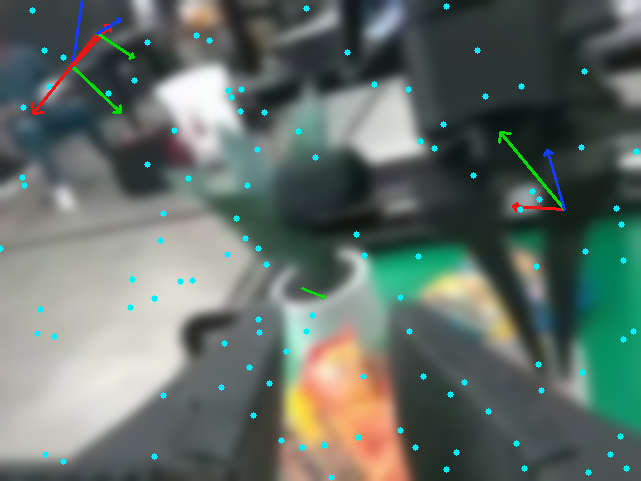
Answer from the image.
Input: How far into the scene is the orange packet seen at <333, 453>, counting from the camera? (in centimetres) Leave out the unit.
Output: 41
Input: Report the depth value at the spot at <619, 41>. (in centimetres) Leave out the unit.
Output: 97
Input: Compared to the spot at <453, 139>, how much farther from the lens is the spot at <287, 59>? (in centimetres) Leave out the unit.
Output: 97
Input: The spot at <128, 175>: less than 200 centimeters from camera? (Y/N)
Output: N.
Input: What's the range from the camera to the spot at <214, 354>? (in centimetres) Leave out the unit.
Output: 8
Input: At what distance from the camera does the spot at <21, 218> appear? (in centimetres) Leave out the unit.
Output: 495
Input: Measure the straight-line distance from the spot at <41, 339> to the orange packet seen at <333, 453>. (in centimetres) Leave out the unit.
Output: 289
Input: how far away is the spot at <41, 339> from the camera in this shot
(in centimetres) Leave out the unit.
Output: 298
